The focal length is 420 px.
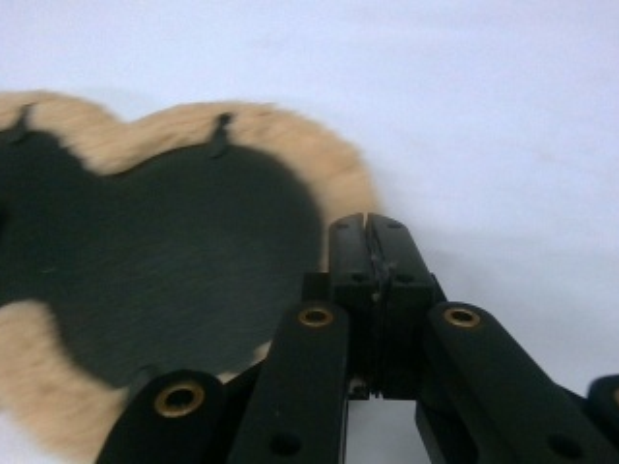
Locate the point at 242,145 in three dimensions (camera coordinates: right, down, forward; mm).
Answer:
(-25, -33, 162)

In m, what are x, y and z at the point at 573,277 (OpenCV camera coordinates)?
(0.094, 0.016, 0.146)

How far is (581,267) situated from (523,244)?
21mm

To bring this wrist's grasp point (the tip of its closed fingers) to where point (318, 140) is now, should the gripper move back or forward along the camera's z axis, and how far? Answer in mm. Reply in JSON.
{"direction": "forward", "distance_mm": 43}

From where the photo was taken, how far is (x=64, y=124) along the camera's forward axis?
0.18 m

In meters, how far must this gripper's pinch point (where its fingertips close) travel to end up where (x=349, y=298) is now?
0.04

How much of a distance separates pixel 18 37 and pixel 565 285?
325 mm

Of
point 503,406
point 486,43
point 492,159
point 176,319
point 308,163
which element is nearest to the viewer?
point 503,406

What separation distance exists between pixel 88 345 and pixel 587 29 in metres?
0.27

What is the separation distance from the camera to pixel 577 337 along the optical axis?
0.14 m

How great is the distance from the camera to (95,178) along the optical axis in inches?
6.55

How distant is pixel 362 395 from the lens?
81 millimetres

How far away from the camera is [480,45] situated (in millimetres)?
216

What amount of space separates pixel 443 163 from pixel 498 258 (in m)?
0.05

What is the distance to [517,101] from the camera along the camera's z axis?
0.632 ft

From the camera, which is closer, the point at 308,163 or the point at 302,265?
the point at 302,265

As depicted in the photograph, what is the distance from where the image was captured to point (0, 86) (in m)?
0.24

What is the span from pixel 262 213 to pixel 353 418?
0.07m

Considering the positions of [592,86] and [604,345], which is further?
[592,86]

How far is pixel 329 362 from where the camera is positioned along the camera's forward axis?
60 millimetres

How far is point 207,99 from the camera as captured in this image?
0.701 ft

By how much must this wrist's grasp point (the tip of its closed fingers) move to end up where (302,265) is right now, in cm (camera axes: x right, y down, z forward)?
(-1.4, 0.3, 1.0)

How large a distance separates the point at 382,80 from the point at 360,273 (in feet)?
0.51

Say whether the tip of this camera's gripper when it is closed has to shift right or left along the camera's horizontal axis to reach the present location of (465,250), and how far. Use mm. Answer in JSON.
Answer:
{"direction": "right", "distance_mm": 46}

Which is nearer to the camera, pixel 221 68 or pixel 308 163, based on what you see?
pixel 308 163

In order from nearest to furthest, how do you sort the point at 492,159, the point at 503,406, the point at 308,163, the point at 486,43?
1. the point at 503,406
2. the point at 308,163
3. the point at 492,159
4. the point at 486,43

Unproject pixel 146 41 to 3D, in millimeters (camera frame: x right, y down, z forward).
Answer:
(-95, -111, 246)
